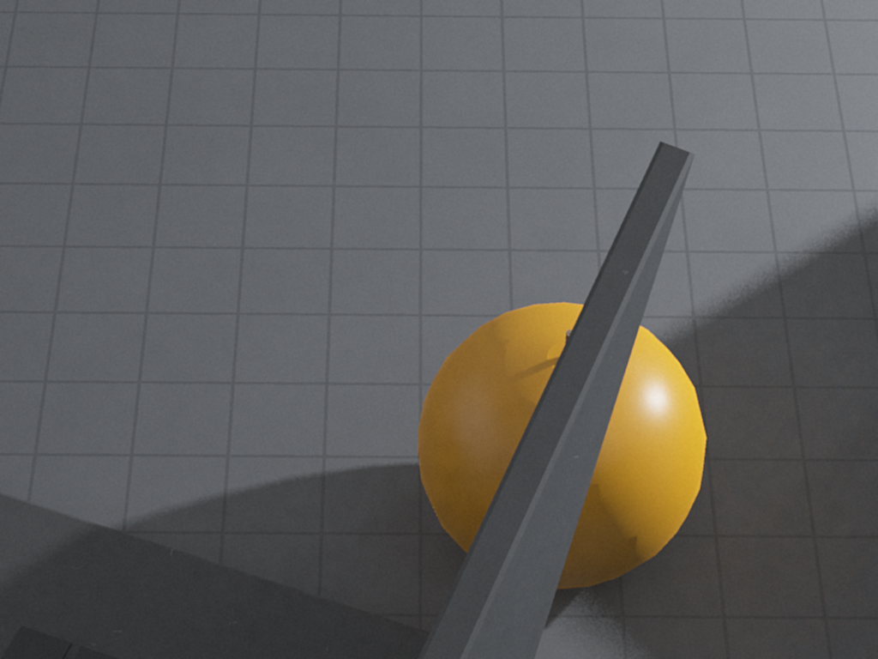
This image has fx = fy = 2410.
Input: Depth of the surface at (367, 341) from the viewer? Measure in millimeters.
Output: 780 mm
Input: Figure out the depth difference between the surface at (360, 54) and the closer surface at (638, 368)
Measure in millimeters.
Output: 197 mm
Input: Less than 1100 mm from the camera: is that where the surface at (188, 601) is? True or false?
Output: true
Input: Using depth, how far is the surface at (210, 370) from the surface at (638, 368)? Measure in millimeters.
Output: 160 mm
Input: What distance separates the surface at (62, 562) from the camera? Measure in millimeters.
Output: 704 mm
